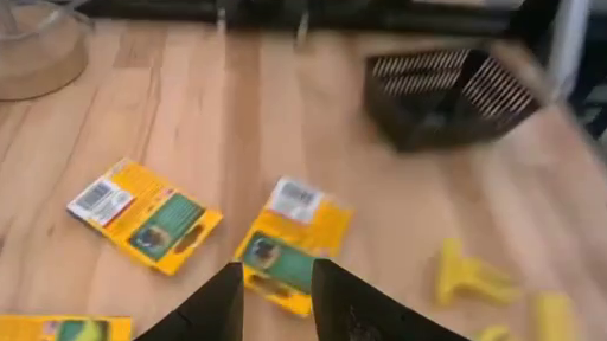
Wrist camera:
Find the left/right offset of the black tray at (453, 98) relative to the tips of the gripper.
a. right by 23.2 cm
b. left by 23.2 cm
a. right by 23.2 cm
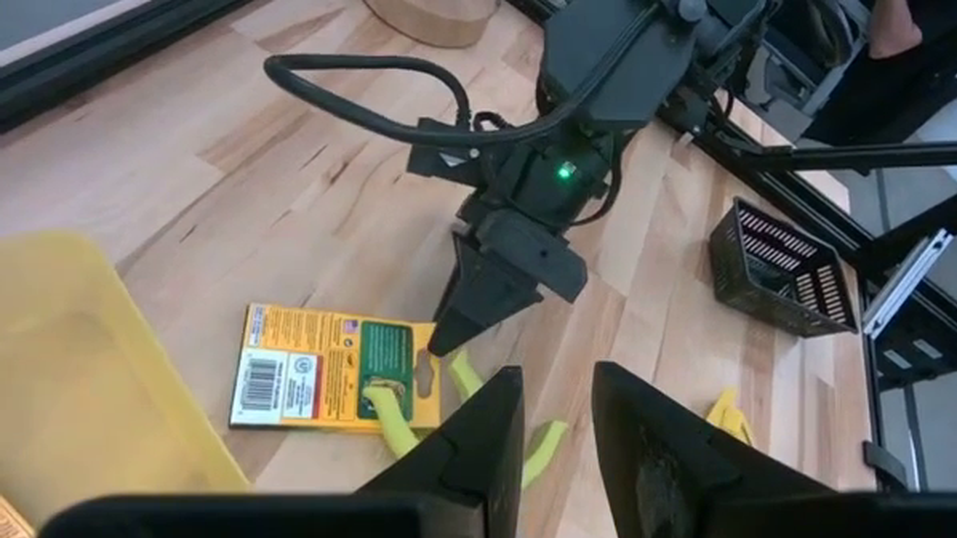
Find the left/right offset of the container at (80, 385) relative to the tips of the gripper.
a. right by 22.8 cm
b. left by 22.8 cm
b. left by 22.8 cm
